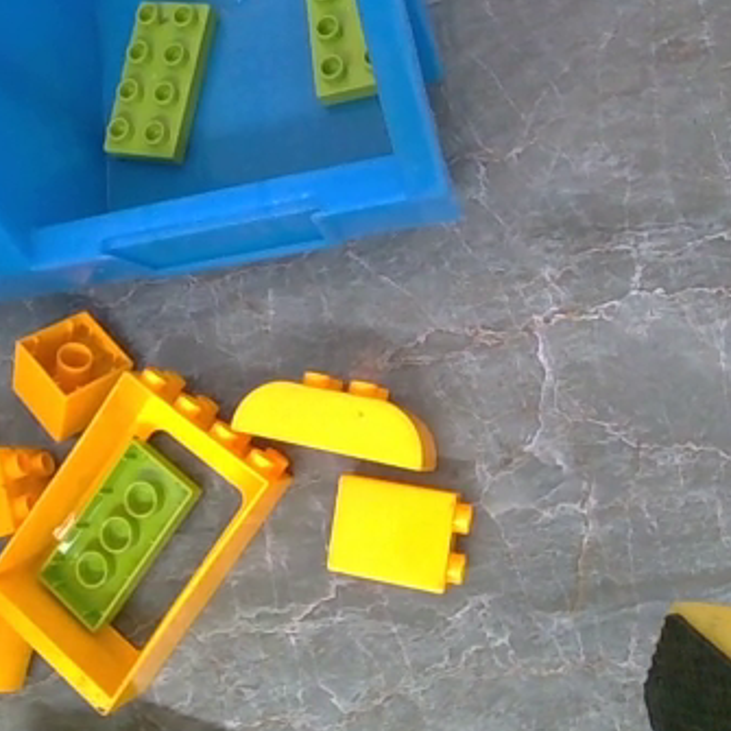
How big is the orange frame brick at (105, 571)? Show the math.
Actual size ~ 10.0 cm
Endpoints: (46, 657), (215, 416)
Size in pixels = sqrt((215 - 46)**2 + (657 - 416)**2) = 294 px
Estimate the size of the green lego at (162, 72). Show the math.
Actual size ~ 6.3 cm
Endpoints: (142, 157), (180, 2)
Size in pixels = sqrt((180 - 142)**2 + (157 - 2)**2) = 160 px
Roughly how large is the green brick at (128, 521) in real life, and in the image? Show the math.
Actual size ~ 6.7 cm
Endpoints: (68, 604), (171, 463)
Size in pixels = sqrt((171 - 68)**2 + (604 - 463)**2) = 175 px
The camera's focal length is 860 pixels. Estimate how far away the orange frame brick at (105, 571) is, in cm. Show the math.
Distance from the camera = focal length * actual size / size in pixels = 860 * 10.0 / 294 = 29.3 cm
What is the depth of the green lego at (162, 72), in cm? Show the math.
Distance from the camera = focal length * actual size / size in pixels = 860 * 6.3 / 160 = 33.9 cm
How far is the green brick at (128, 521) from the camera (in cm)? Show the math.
Distance from the camera = focal length * actual size / size in pixels = 860 * 6.7 / 175 = 32.9 cm
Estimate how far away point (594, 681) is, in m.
0.262
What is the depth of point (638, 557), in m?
0.263
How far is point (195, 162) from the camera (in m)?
0.334
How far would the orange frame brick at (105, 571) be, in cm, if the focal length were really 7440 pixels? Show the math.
Distance from the camera = focal length * actual size / size in pixels = 7440 * 10.0 / 294 = 253.1 cm
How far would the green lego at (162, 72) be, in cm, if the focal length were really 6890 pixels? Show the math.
Distance from the camera = focal length * actual size / size in pixels = 6890 * 6.3 / 160 = 271.3 cm
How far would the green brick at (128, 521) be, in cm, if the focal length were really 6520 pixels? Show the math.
Distance from the camera = focal length * actual size / size in pixels = 6520 * 6.7 / 175 = 249.6 cm
